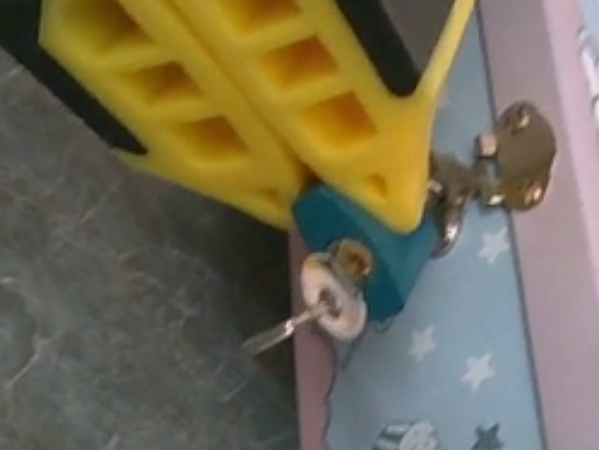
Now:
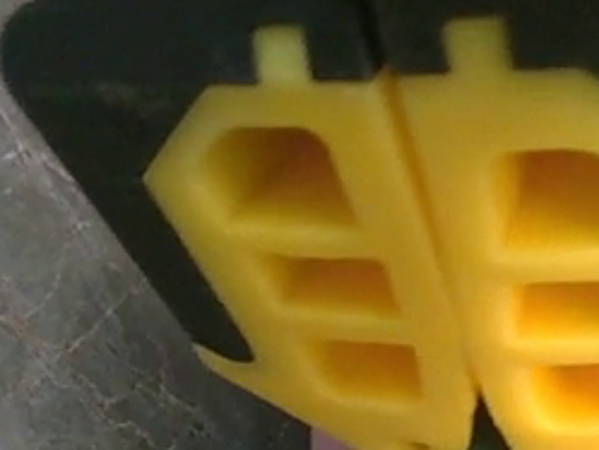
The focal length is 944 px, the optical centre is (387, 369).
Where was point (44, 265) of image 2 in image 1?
[53, 156]
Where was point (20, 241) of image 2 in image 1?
[31, 138]
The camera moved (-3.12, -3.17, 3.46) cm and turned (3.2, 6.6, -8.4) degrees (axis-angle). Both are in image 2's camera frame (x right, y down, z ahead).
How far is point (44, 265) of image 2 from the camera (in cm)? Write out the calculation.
In image 1: (53, 156)
Lens distortion: small
Corrected for the turn = (53, 156) rotated by (-3.2, -6.6, 8.4) degrees = (-37, 146)
Shift in y = 146 - 265 = -119 px
Pixels from centre = 146 - 369 = -223 px
Depth = (focal length * move down - pixels from centre * move ahead) / shift = (944 * (-3.17) - (-223) * 3.46) / (-119) = (-2992.48 - (-771.58)) / (-119) = -2220.9 / (-119) = 18.7 cm
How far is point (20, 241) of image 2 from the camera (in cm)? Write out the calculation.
In image 1: (31, 138)
Lens distortion: small
Corrected for the turn = (31, 138) rotated by (-3.2, -6.6, 8.4) degrees = (-57, 124)
Shift in y = 124 - 241 = -117 px
Pixels from centre = 124 - 369 = -245 px
Depth = (focal length * move down - pixels from centre * move ahead) / shift = (944 * (-3.17) - (-245) * 3.46) / (-117) = (-2992.48 - (-847.7)) / (-117) = -2144.78 / (-117) = 18.3 cm
